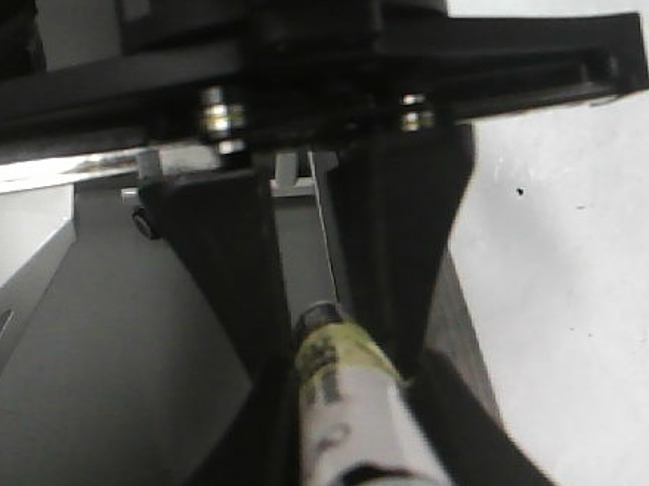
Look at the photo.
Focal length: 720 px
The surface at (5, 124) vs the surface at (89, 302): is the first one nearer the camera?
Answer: yes
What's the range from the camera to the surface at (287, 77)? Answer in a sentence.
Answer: The surface at (287, 77) appears at a camera distance of 13.2 cm.
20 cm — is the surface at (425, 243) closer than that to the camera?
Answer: yes
